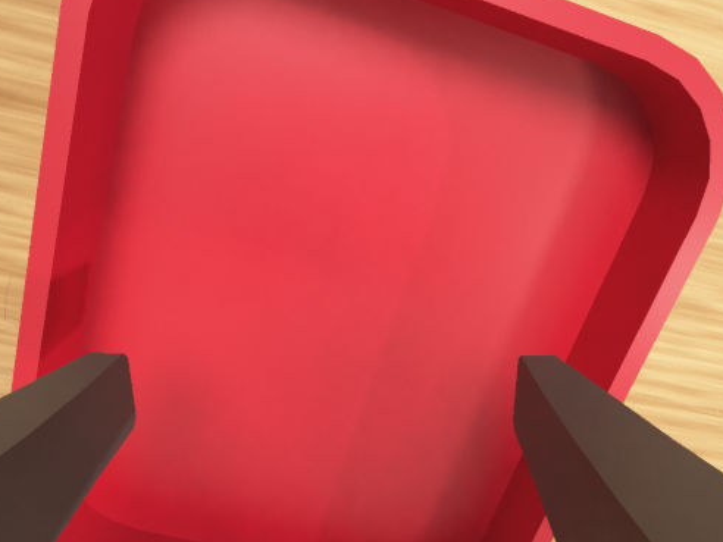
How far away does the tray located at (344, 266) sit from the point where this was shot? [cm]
14.1 cm.
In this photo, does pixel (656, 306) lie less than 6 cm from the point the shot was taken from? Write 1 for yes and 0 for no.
0
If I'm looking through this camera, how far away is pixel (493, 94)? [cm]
12.9 cm.
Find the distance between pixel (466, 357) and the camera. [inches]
5.9 in.
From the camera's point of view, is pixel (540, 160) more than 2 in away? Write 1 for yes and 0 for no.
1
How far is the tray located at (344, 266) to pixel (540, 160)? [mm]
53 mm.
